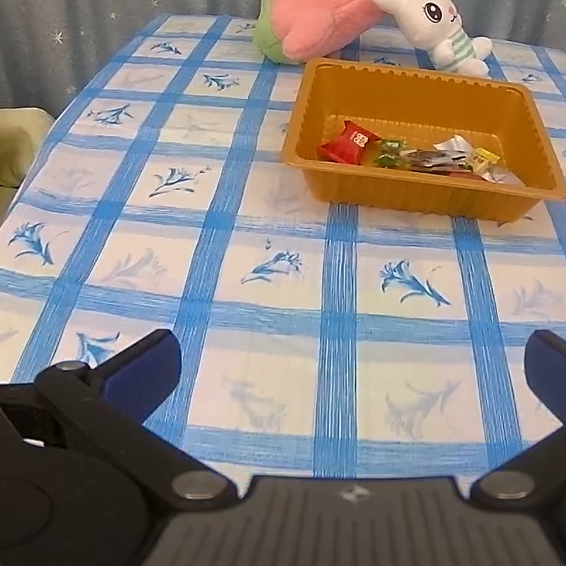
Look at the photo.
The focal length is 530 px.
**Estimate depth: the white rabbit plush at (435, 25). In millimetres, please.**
673

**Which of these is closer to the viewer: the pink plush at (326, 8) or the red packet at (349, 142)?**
red packet

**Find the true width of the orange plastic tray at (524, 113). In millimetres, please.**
273

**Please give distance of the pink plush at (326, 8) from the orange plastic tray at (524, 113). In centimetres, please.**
30.4

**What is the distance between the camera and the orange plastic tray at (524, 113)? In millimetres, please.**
584

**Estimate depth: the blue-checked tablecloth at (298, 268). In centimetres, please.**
44.7

